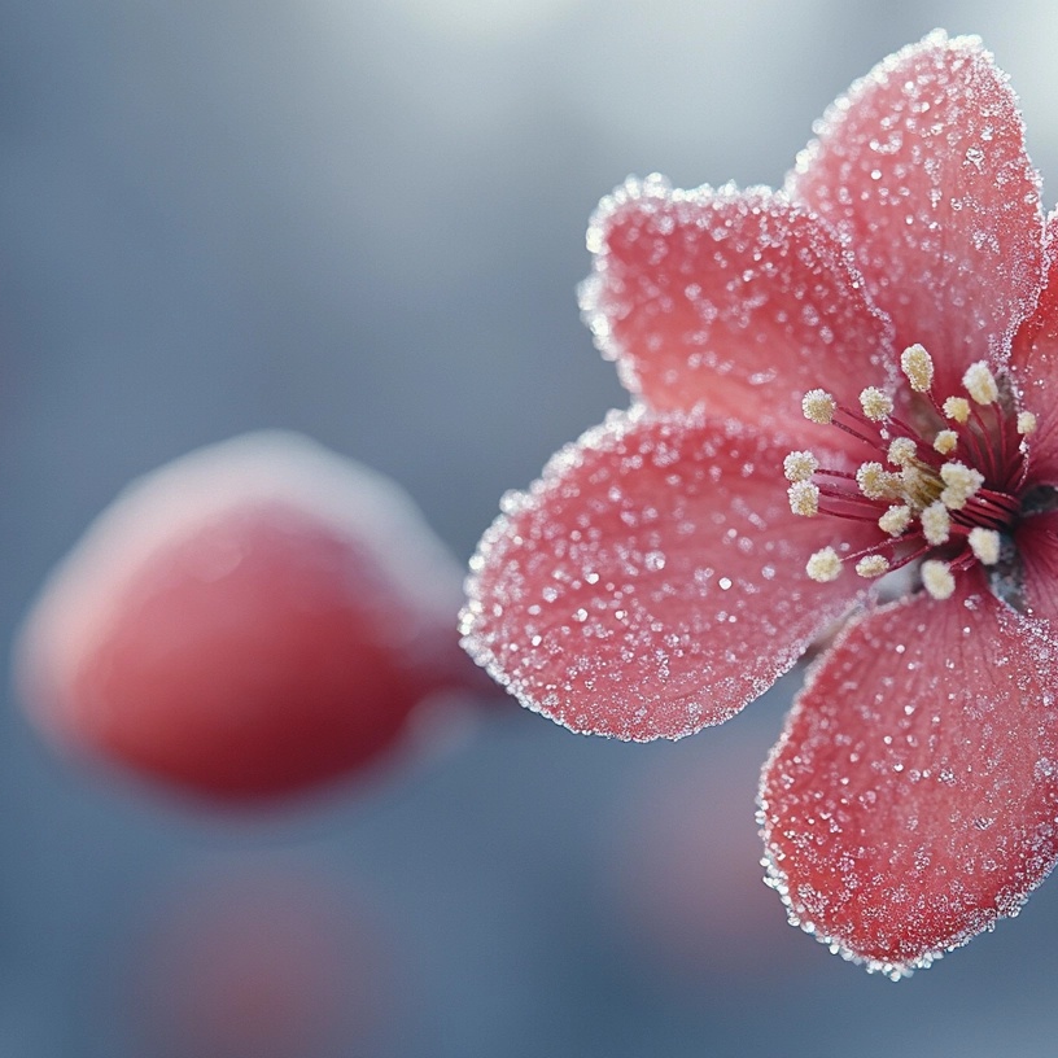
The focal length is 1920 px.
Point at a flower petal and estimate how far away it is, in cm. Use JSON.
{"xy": [650, 581], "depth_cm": 7.8}
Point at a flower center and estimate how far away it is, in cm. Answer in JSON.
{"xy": [919, 475], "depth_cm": 8.0}
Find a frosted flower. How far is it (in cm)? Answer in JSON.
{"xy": [969, 503], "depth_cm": 7.9}
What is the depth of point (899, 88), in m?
0.078
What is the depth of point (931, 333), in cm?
8.0
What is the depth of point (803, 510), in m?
0.078
